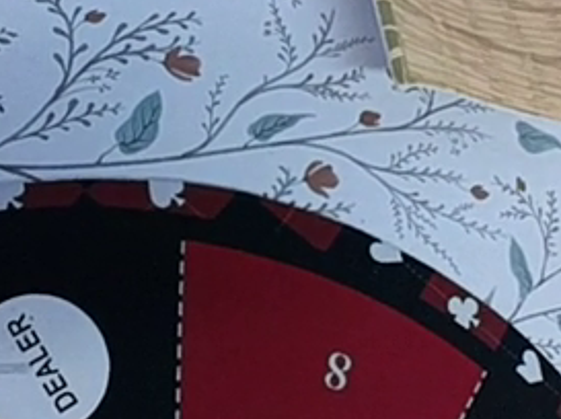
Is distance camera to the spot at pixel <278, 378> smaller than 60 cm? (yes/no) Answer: yes
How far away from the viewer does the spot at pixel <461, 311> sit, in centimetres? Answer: about 28.2 cm
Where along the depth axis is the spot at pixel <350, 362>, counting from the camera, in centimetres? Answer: about 25.6 cm
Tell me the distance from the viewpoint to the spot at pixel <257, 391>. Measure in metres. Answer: about 0.239 m
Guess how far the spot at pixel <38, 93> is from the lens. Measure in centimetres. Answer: about 25.6 cm
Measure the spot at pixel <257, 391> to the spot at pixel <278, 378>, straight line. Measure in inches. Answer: about 0.4 in
